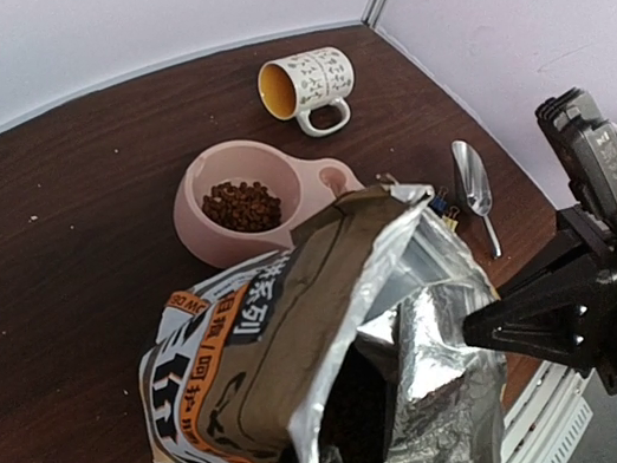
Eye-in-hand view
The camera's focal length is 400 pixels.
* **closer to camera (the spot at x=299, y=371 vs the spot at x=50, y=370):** The spot at x=299, y=371
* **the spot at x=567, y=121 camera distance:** 13 cm
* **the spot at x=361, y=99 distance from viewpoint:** 65 cm
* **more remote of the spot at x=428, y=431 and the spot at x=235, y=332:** The spot at x=428, y=431
